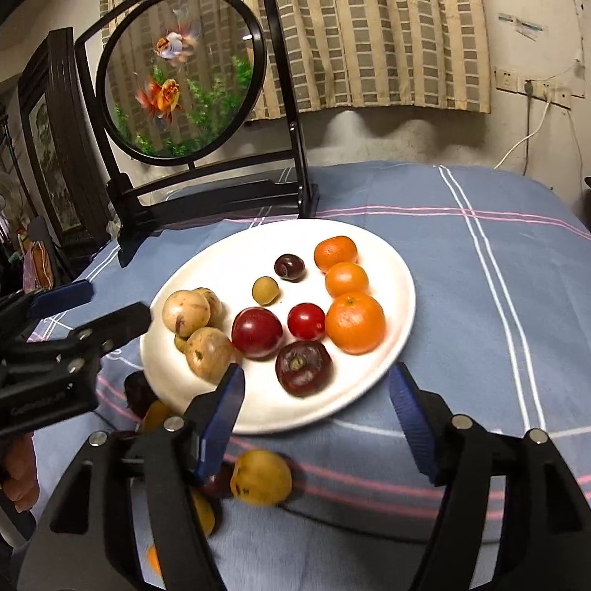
(1) When you look at this picture and think about how far things are from the camera, which would you say is nearer, the tan fruit at (186, 314) or the black stand?
[A] the black stand
[B] the tan fruit
Solution: [B] the tan fruit
(2) Tell me which of the white plate and the dark purple fruit at (304, 368) sits nearer to the lens.
[A] the white plate
[B] the dark purple fruit
Solution: [B] the dark purple fruit
(3) Between the black stand at (182, 77) and the tan fruit at (186, 314), how far is it?
[A] 33.6cm
[B] 16.1cm
Solution: [A] 33.6cm
(4) i wonder if the dark purple fruit at (304, 368) is wider than 6.9cm
[A] Yes
[B] No
Solution: [B] No
